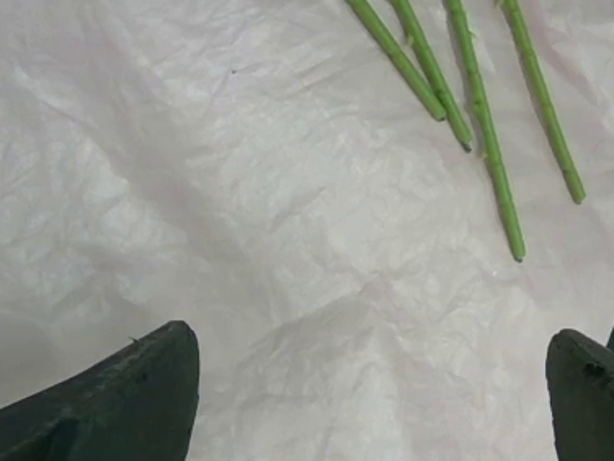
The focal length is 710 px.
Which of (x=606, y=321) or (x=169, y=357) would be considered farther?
(x=606, y=321)

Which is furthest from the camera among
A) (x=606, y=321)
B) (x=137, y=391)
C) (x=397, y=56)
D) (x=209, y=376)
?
(x=606, y=321)

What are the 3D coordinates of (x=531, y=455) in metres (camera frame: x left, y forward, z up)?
(-0.092, 0.277, -0.092)

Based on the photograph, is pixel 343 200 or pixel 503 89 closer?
pixel 343 200

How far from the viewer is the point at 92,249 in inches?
8.77

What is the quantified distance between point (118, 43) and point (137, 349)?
5.05 inches

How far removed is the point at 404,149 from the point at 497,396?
0.343ft

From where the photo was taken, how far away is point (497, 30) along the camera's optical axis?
0.896 ft

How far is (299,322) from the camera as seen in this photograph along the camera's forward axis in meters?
0.247

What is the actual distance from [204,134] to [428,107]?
0.275 feet

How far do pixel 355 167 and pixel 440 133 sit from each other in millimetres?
38

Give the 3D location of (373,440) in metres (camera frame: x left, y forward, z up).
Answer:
(-0.025, 0.254, -0.077)

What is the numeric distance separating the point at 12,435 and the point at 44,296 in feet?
0.445

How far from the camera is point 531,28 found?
0.277 m

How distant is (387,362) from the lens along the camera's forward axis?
25.8 cm

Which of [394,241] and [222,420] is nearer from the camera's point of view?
[222,420]

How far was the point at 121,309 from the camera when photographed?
0.226m

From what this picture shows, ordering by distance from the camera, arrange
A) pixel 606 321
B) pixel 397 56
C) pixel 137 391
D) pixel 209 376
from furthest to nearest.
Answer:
pixel 606 321 > pixel 397 56 > pixel 209 376 > pixel 137 391

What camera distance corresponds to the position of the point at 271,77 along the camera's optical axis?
0.243 meters

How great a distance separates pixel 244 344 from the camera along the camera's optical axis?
24.0 cm

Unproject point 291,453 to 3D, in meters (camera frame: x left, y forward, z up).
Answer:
(0.005, 0.244, -0.077)

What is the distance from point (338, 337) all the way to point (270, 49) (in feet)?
0.335

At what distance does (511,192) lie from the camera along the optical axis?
276 mm
